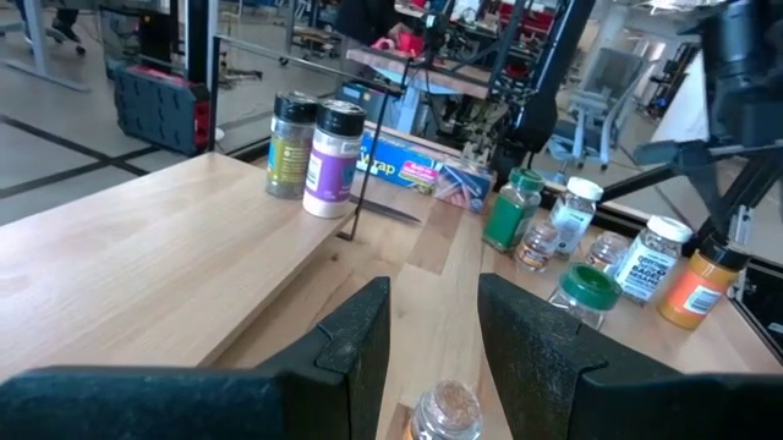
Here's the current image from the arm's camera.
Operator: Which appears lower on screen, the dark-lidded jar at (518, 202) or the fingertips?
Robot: The fingertips.
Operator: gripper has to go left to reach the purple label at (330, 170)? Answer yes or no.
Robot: Yes.
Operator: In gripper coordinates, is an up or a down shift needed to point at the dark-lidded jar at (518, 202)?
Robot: down
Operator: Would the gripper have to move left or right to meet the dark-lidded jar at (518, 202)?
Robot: right
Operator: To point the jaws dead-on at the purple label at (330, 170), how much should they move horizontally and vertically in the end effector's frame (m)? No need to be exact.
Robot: left by 0.07 / down by 0.03
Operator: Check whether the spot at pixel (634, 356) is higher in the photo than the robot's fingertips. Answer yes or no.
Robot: No.
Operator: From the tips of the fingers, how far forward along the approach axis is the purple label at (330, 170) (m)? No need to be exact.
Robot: 0.28
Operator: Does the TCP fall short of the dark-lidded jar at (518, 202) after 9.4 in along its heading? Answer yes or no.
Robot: Yes.
